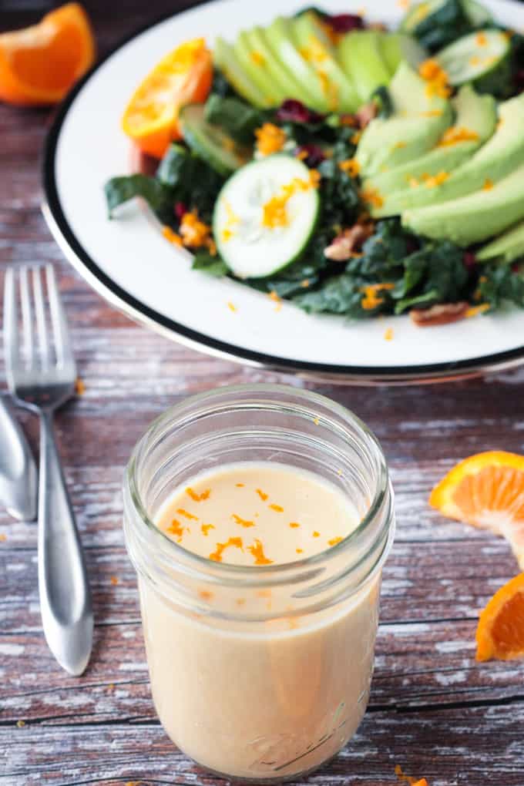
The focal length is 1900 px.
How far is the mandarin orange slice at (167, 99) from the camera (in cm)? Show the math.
Edge pixels: (205, 41), (134, 144)
True span: about 5.5 cm
Span in pixels = sqrt((205 - 134)^2 + (144 - 41)^2) = 125 px
Depth = focal length * true span / span in pixels = 1900 * 5.5 / 125 = 83.6 cm
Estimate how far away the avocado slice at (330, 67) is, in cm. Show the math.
Edge pixels: (302, 13), (344, 112)
True span: about 4.8 cm
Span in pixels = sqrt((344 - 302)^2 + (112 - 13)^2) = 108 px
Depth = focal length * true span / span in pixels = 1900 * 4.8 / 108 = 84.4 cm
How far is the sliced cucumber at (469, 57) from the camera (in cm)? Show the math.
Edge pixels: (435, 60), (511, 60)
True span: about 3.4 cm
Span in pixels = 511 - 435 = 76 px
Depth = focal length * true span / span in pixels = 1900 * 3.4 / 76 = 85.0 cm
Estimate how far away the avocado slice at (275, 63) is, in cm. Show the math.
Edge pixels: (253, 28), (307, 104)
True span: about 4.2 cm
Span in pixels = sqrt((307 - 253)^2 + (104 - 28)^2) = 93 px
Depth = focal length * true span / span in pixels = 1900 * 4.2 / 93 = 85.8 cm
